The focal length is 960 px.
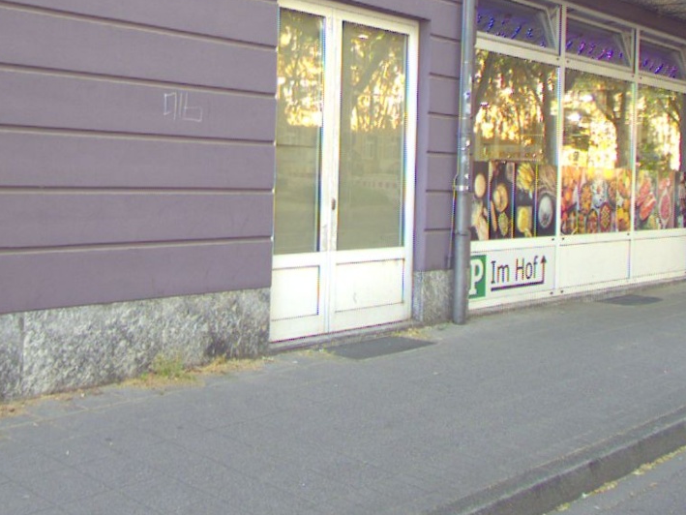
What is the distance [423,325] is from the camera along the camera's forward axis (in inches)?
314

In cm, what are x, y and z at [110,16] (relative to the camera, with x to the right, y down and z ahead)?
(-132, -132, 528)

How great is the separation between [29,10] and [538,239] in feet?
21.0

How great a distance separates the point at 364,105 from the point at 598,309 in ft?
11.4

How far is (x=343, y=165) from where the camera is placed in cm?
742

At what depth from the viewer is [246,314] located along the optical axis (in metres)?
6.41

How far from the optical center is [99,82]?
525 centimetres

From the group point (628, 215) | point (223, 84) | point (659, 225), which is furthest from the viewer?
point (659, 225)

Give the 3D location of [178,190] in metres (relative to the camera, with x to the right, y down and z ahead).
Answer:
(-1.01, -0.39, 5.81)

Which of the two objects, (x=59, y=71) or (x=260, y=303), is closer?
(x=59, y=71)

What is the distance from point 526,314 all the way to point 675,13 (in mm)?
5161

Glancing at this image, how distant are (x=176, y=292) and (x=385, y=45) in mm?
2985

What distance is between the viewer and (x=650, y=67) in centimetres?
1469

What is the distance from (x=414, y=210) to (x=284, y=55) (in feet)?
6.55

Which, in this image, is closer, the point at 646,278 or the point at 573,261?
the point at 573,261

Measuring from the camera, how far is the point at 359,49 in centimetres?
753

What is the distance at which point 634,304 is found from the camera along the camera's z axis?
33.9 ft

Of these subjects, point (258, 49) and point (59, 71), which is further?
point (258, 49)

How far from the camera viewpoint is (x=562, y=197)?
10439 millimetres

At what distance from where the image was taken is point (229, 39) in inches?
239

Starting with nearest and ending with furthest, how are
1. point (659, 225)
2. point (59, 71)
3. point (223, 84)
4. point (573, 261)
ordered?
1. point (59, 71)
2. point (223, 84)
3. point (573, 261)
4. point (659, 225)

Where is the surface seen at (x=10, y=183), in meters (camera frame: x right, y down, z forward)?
(-1.74, -0.37, 4.83)

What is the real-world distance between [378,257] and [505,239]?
209 cm
